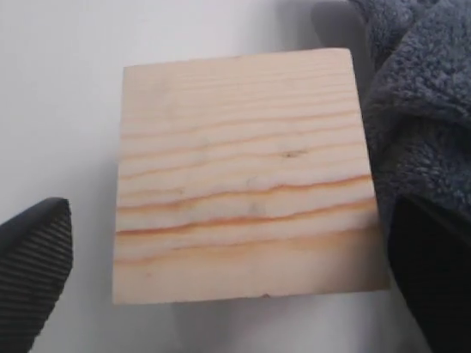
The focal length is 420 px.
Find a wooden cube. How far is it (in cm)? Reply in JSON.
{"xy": [243, 188], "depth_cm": 13.2}
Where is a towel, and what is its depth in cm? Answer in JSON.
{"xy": [443, 107], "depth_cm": 14.6}
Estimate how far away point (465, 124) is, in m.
0.145
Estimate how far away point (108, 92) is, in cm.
23.5
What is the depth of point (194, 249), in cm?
12.7
